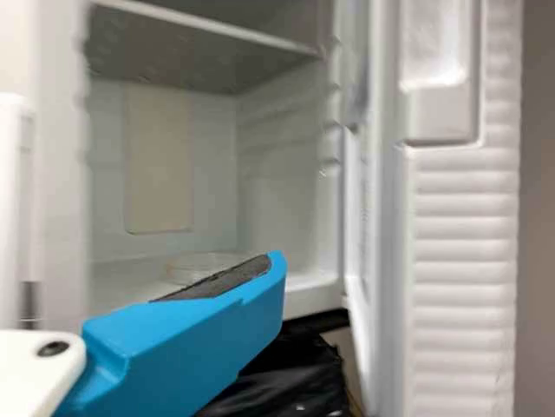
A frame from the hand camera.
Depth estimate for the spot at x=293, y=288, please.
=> roughly 15.6 in
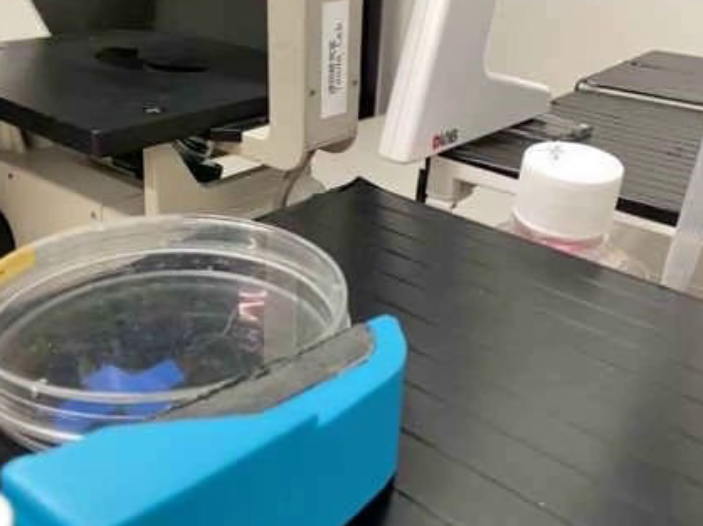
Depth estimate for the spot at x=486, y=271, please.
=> roughly 10.3 in
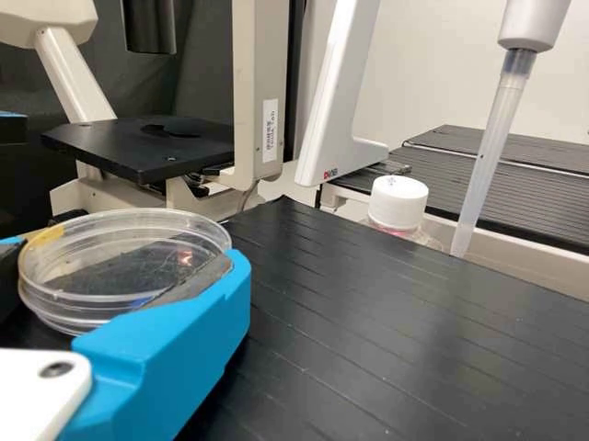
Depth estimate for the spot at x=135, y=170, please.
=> roughly 12.5 in
